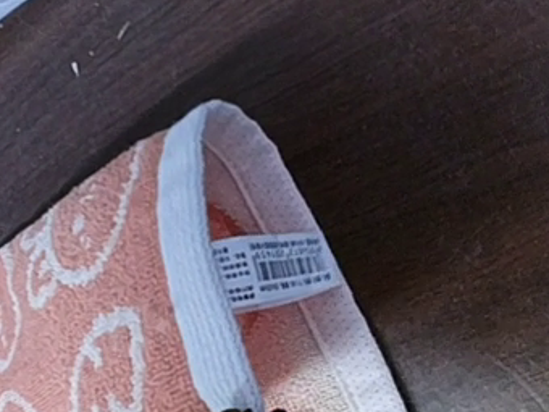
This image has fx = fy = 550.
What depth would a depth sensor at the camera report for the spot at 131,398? 13.1cm
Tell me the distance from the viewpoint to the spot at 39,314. 16.1cm
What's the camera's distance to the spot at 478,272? 13.3cm
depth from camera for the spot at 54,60 18.2cm
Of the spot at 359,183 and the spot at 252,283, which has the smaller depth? the spot at 252,283
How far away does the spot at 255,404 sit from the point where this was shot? 9.4cm
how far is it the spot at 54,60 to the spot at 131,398 12.1cm
